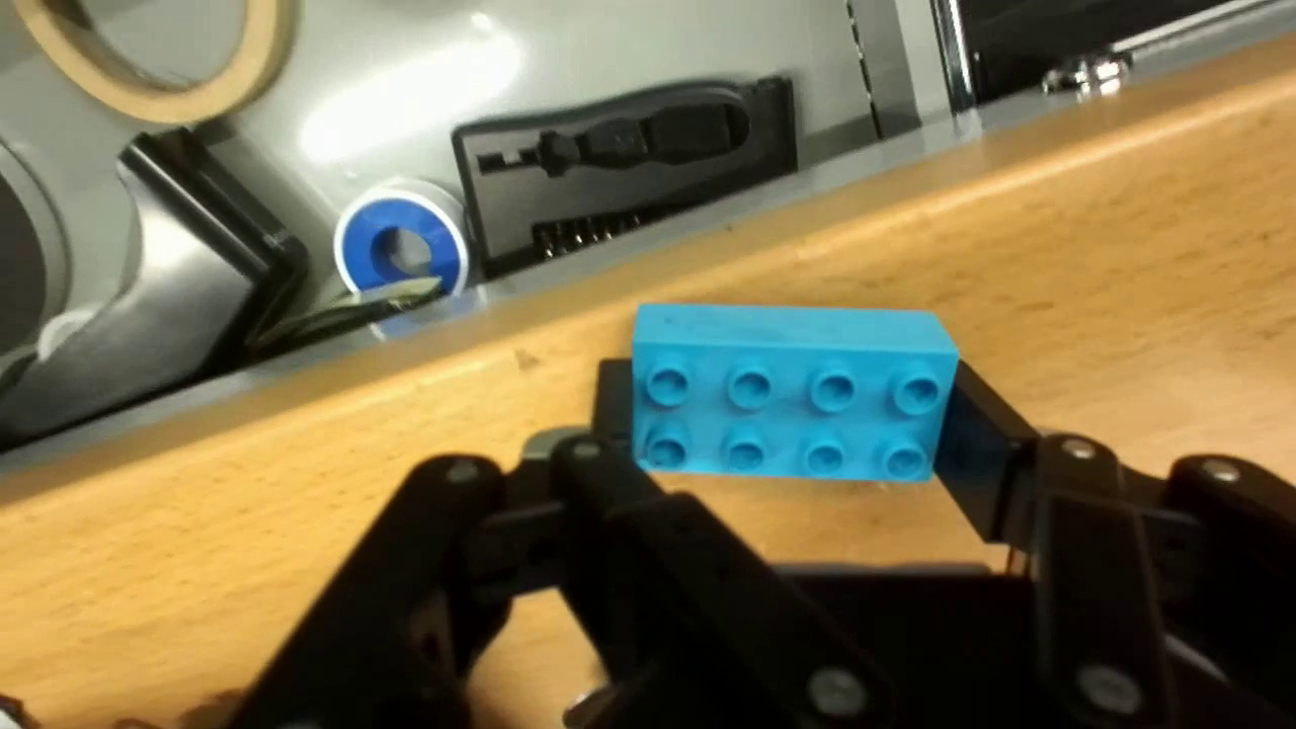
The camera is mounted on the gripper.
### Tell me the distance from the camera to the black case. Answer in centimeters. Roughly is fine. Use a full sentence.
Measured from the camera, the black case is 28 centimeters away.

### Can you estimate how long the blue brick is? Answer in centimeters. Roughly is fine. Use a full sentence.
The actual length of the blue brick is close to 6 centimeters.

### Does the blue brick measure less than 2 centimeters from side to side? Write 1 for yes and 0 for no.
0

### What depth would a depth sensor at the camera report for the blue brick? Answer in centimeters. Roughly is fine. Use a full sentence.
Seen from the camera, the blue brick lies at a depth of 15 centimeters.

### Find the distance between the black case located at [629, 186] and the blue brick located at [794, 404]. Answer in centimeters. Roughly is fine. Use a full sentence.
The distance separating the black case and the blue brick is roughly 15 centimeters.

